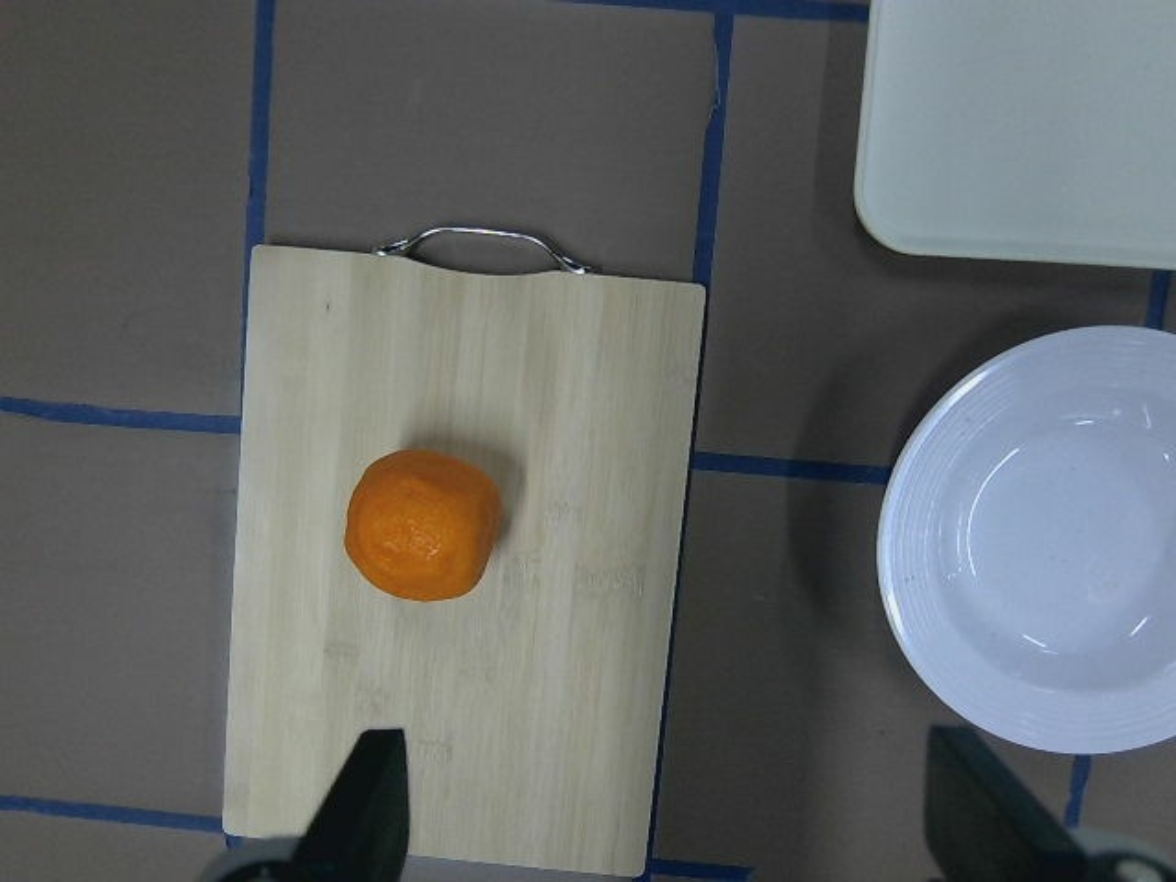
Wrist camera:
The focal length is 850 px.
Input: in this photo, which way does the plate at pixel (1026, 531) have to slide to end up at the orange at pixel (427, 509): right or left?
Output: left
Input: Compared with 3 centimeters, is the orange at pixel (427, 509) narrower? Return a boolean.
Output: false
